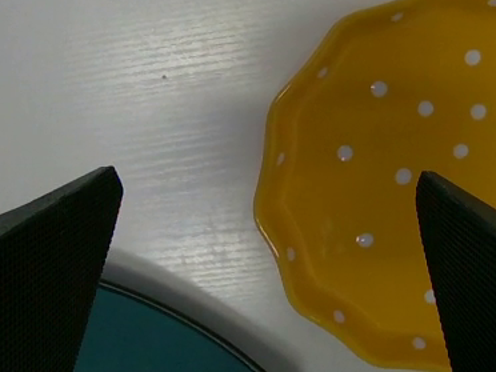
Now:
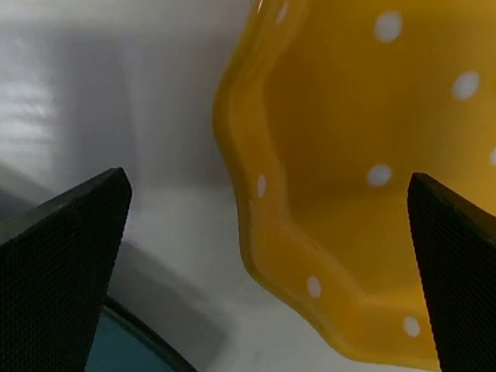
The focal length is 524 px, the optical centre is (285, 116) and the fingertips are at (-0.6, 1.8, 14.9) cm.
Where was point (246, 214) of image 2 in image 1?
[283, 273]
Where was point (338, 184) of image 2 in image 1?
[340, 249]
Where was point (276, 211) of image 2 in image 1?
[304, 269]
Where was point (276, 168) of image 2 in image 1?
[299, 244]
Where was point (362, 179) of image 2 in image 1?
[355, 243]
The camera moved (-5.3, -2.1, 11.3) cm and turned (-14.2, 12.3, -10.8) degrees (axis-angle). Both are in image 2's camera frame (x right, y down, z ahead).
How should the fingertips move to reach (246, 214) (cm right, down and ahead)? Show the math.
In image 1: (283, 273)
Lens distortion: small
Without the rotation = (283, 273) rotated by (14.2, -12.3, 10.8) degrees = (154, 128)
Shift in x = 154 - 246 = -92 px
Pixels from centre = 154 - 285 = -131 px
Depth = (focal length * move right - pixels from centre * move ahead) / shift = (524 * (-5.3) - (-131) * 11.3) / (-92) = (-2777.2 - (-1480.3)) / (-92) = -1296.9 / (-92) = 14.1 cm
Right of the camera = (x - centre x) * depth / focal length = (246 - 285) * 14.1 / 524 = -1.0 cm
Down from the camera = (y - centre y) * depth / focal length = (214 - 116) * 14.1 / 524 = 2.6 cm
From the fingertips = (right, down, depth) - fingertips = (-1.0, 2.6, 14.1) - (-0.6, 1.8, 14.9) = (-0.4, 0.8, -0.8) cm
If I closed now, would that point be between the fingertips? yes
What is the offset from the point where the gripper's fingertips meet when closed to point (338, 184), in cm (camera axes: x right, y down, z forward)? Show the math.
In image 1: (340, 249)
Lens distortion: small
Without the rotation = (340, 249) rotated by (14.2, -12.3, 10.8) degrees = (214, 114)
Shift in x = 214 - 338 = -124 px
Pixels from centre = 214 - 285 = -71 px
Depth = (focal length * move right - pixels from centre * move ahead) / shift = (524 * (-5.3) - (-71) * 11.3) / (-124) = (-2777.2 - (-802.3)) / (-124) = -1974.9 / (-124) = 15.9 cm
Right of the camera = (x - centre x) * depth / focal length = (338 - 285) * 15.9 / 524 = 1.6 cm
Down from the camera = (y - centre y) * depth / focal length = (184 - 116) * 15.9 / 524 = 2.1 cm
From the fingertips = (right, down, depth) - fingertips = (1.6, 2.1, 15.9) - (-0.6, 1.8, 14.9) = (2.2, 0.3, 1.0) cm
If I closed now, would that point be between the fingertips? maybe
